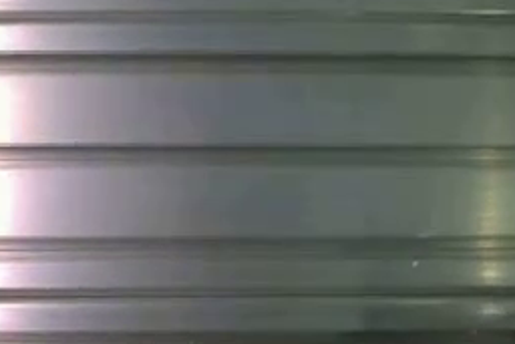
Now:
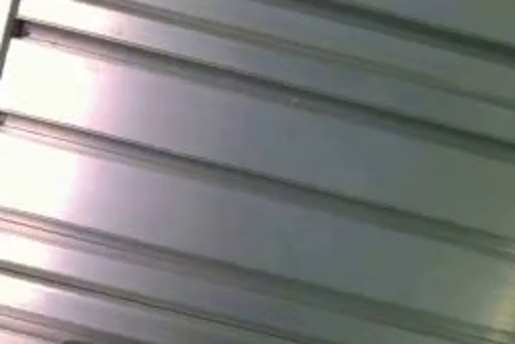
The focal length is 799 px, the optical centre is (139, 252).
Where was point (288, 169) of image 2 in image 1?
[115, 133]
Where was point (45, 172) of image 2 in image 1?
out of view
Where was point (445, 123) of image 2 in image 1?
[255, 52]
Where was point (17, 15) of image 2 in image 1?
out of view
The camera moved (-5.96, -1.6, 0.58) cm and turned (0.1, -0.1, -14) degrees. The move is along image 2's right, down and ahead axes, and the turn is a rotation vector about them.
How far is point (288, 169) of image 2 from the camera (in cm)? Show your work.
In image 1: (115, 133)
Lens distortion: small
Corrected for the turn = (115, 133) rotated by (-0.1, 0.1, 14) degrees = (146, 132)
Parallax in x = 146 - 288 = -142 px
Pixels from centre = 146 - 139 = 7 px
Depth = (focal length × move right - pixels from centre × move ahead) / parallax = (799 × (-5.96) - 7 × 0.58) / (-142) = (-4762.04 - 4.06) / (-142) = -4766.1 / (-142) = 33.6 cm
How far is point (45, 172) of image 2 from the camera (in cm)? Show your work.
In image 1: out of view, so can't triangulate
Depth ≈ 33.3 cm
